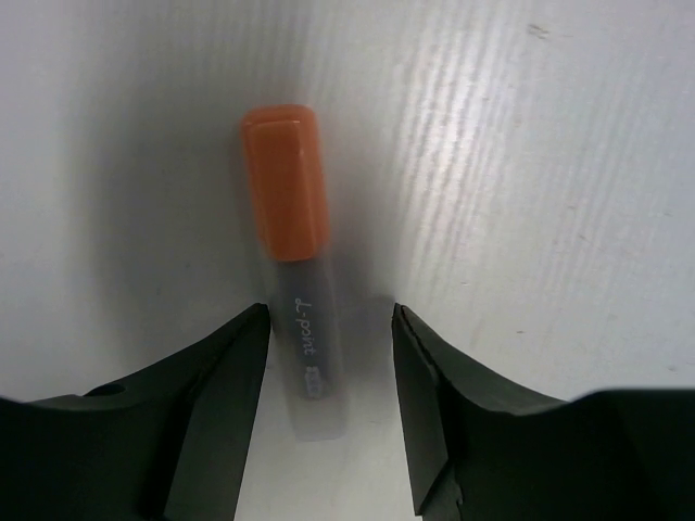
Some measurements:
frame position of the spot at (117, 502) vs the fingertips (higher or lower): Lower.
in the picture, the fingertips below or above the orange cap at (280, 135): Below.
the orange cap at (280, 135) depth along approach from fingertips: 2.4 centimetres.
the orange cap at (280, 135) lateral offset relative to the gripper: 1.3 centimetres left.
